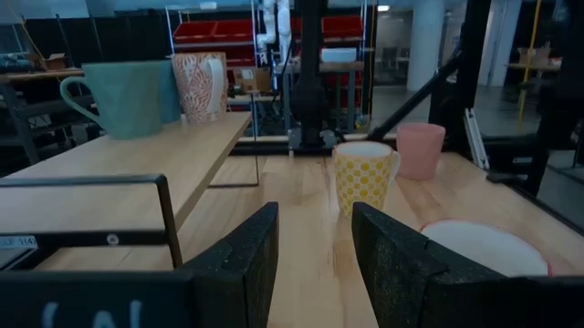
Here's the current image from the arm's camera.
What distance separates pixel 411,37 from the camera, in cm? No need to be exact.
382
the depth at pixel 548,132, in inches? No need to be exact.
28
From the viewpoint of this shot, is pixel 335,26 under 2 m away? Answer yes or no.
No
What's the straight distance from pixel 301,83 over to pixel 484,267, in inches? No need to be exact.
27
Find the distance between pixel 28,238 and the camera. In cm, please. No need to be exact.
19
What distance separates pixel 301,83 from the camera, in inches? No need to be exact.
28
